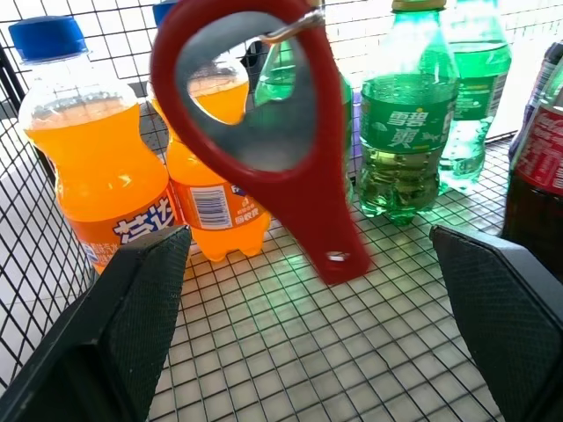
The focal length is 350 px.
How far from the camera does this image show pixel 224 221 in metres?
0.225

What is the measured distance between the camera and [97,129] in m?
0.172

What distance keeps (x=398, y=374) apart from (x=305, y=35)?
0.158m

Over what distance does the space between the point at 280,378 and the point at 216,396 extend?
0.032 metres

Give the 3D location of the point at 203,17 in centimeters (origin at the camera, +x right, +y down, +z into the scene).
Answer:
(-1.7, -4.2, 7.4)

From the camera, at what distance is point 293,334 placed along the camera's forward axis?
0.194 metres

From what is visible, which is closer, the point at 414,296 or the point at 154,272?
the point at 154,272

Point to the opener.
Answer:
[264, 131]

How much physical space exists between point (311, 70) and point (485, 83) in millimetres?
230

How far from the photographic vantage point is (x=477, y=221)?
0.913 feet

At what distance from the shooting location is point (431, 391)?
159 millimetres

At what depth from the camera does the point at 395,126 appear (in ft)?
0.768

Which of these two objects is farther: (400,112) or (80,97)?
(400,112)

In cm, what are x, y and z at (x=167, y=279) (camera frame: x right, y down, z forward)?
(-2.7, 1.6, 8.2)

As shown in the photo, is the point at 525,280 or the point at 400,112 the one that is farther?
the point at 400,112

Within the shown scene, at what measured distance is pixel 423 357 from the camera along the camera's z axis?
0.174 meters

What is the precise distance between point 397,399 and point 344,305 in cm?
6.0

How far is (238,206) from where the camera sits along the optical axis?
0.222 meters
